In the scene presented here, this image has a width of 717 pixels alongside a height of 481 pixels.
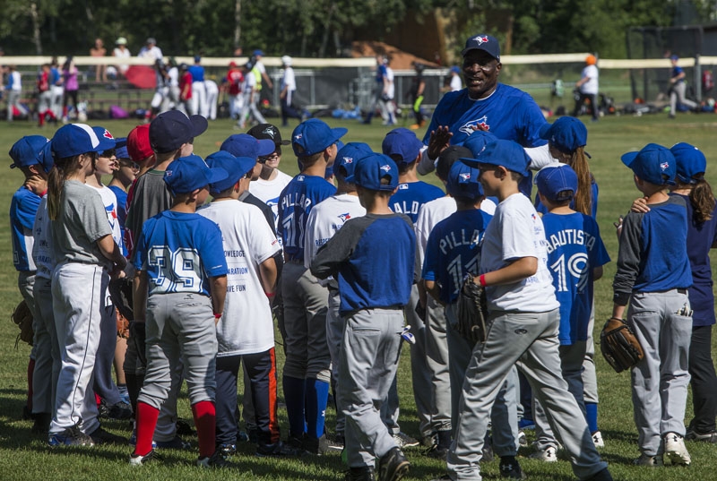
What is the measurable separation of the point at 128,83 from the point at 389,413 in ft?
187

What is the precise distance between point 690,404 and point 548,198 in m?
3.97

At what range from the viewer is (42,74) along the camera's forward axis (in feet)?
188

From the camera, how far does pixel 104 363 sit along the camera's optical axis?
44.3ft

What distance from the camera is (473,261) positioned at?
35.8 ft

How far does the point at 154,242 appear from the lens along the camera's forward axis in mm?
10945

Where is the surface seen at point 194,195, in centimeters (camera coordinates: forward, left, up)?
(1112, 93, 26)

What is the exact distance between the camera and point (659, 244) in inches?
455

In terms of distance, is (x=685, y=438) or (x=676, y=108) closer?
(x=685, y=438)

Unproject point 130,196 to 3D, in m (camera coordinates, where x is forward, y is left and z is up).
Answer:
(12.62, 1.48, 0.28)

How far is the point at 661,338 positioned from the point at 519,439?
4.55ft

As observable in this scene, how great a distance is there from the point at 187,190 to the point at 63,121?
49929mm

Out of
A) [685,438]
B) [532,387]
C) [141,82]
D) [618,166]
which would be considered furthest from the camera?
[141,82]

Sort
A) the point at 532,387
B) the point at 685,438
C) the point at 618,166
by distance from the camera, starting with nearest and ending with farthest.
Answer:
the point at 532,387, the point at 685,438, the point at 618,166

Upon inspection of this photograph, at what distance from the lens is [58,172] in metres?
12.0

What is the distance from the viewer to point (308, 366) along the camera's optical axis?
41.4 ft

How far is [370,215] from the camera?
35.3 ft

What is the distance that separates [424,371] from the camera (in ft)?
42.0

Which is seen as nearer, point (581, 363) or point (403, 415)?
point (581, 363)

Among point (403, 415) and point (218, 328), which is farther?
point (403, 415)

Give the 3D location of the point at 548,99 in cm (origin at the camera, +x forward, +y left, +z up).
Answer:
(7144, -699, 516)

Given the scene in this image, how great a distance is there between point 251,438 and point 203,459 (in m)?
1.56

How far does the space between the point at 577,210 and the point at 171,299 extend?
2.88 meters
